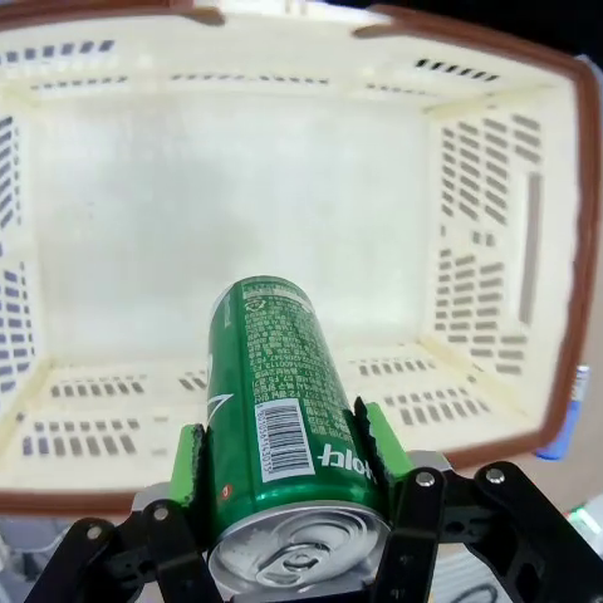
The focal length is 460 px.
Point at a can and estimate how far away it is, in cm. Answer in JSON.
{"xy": [298, 501], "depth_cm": 9.9}
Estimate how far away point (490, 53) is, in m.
0.196
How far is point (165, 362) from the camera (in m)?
0.403
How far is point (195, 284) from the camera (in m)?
0.397
